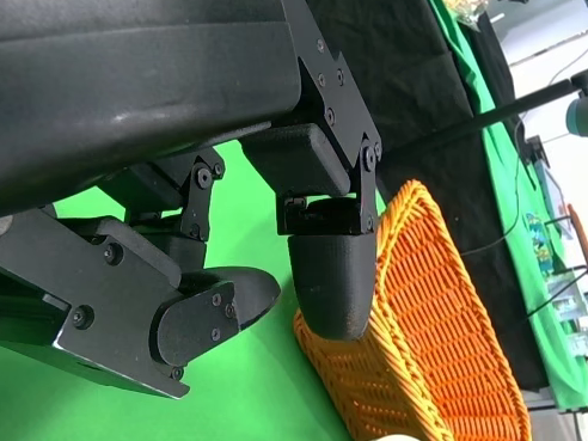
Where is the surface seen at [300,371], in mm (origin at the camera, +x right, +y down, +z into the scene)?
(5, 104, 320)

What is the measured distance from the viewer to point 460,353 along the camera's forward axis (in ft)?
1.456

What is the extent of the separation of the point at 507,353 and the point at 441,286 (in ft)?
2.186

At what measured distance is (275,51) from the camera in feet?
0.278

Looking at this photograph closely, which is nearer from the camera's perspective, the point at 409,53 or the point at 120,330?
the point at 120,330

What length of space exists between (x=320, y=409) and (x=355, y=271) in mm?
227

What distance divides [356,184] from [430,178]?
31.58 inches

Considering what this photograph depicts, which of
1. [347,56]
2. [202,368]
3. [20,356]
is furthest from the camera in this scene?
[347,56]

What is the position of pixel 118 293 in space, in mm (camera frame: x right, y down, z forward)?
(-32, 13, 87)

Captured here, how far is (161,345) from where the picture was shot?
0.093 meters

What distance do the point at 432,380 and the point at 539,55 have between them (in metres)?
1.802

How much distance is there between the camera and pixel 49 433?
17.9 cm

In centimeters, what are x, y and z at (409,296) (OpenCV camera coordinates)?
(10.9, 7.2, 43.7)

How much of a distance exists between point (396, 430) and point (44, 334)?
274 millimetres

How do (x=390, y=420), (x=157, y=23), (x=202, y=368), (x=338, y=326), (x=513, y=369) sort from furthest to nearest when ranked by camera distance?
(x=513, y=369) → (x=390, y=420) → (x=202, y=368) → (x=338, y=326) → (x=157, y=23)

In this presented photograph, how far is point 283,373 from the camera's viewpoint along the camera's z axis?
305mm

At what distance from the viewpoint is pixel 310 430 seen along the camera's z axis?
0.307m

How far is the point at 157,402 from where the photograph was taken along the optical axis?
0.725 feet

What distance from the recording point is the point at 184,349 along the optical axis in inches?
3.93

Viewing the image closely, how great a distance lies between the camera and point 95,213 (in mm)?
224

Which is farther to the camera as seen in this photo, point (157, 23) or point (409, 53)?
point (409, 53)

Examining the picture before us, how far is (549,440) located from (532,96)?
2005 millimetres

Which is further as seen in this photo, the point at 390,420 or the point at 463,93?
the point at 463,93
